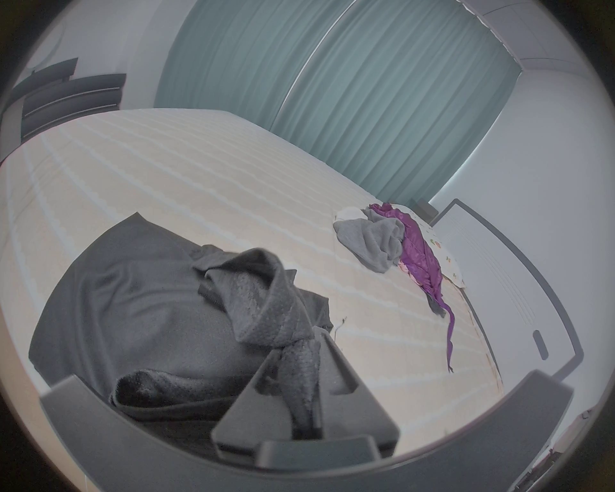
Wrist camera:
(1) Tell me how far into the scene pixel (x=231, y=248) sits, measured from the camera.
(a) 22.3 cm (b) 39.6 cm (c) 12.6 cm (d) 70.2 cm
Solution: (a) 22.3 cm
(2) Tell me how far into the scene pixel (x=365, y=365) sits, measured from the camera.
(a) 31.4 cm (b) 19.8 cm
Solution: (b) 19.8 cm
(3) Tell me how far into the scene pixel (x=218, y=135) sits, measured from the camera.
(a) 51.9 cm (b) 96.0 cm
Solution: (a) 51.9 cm
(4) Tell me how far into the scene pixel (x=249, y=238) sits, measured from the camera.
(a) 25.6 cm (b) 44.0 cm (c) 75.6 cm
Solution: (a) 25.6 cm
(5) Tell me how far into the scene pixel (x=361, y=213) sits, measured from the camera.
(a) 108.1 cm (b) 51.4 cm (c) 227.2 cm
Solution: (b) 51.4 cm
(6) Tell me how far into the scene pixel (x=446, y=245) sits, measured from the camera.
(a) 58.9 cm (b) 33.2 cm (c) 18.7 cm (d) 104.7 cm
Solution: (d) 104.7 cm
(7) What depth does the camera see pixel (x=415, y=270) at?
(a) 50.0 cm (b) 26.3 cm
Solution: (a) 50.0 cm
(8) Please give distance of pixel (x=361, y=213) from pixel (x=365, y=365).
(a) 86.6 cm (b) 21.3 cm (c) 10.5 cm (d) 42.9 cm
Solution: (d) 42.9 cm
